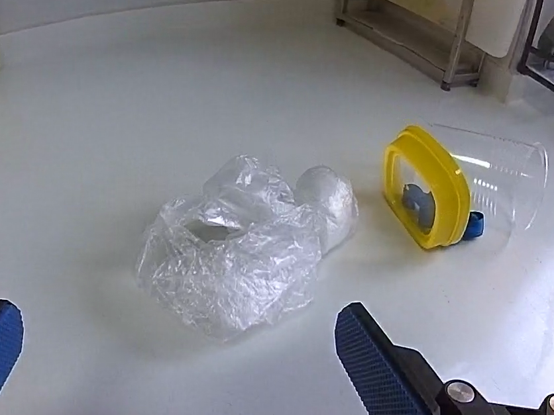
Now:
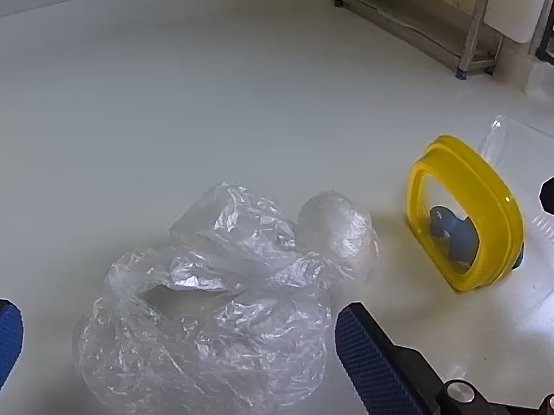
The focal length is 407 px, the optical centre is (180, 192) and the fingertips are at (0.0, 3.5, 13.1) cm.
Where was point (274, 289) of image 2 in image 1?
[278, 226]
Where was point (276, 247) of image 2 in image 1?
[280, 200]
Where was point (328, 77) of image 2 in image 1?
[326, 85]
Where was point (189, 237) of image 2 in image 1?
[217, 189]
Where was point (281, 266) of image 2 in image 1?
[283, 212]
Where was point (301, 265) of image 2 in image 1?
[298, 212]
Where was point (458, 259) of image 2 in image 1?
[424, 225]
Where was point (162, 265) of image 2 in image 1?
[198, 207]
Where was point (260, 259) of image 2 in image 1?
[268, 206]
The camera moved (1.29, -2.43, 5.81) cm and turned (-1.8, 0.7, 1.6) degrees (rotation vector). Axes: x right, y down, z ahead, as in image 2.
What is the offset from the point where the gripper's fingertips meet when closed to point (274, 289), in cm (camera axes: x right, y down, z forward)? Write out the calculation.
Match in image 1: (278, 226)
Lens distortion: small
Without the rotation = (278, 226) rotated by (1.8, -0.7, -1.6) degrees = (273, 210)
Parallax in y = 210 - 289 = -79 px
Pixels from centre = 210 - 192 = 18 px
Depth = (focal length · move down - pixels from centre · move ahead) / parallax = (407 · (-2.43) - 18 · 5.81) / (-79) = (-989.01 - 104.58) / (-79) = -1093.59 / (-79) = 13.8 cm
Right of the camera ≈ 3.3 cm
Down from the camera ≈ 3.4 cm
From the fingertips = (right, down, depth) - fingertips = (3.3, 3.4, 13.8) - (0.0, 3.5, 13.1) = (3.3, -0.1, 0.7) cm
Between the fingers? maybe
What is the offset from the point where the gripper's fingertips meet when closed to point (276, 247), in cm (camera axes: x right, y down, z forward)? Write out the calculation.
Match in image 1: (280, 200)
Lens distortion: small
Without the rotation = (280, 200) rotated by (1.8, -0.7, -1.6) degrees = (275, 184)
Parallax in y = 184 - 247 = -63 px
Pixels from centre = 184 - 192 = -8 px
Depth = (focal length · move down - pixels from centre · move ahead) / parallax = (407 · (-2.43) - (-8) · 5.81) / (-63) = (-989.01 - (-46.48)) / (-63) = -942.53 / (-63) = 15.0 cm
Right of the camera ≈ 3.7 cm
Down from the camera ≈ 2.1 cm
From the fingertips = (right, down, depth) - fingertips = (3.7, 2.1, 15.0) - (0.0, 3.5, 13.1) = (3.7, -1.4, 1.9) cm
Between the fingers? no
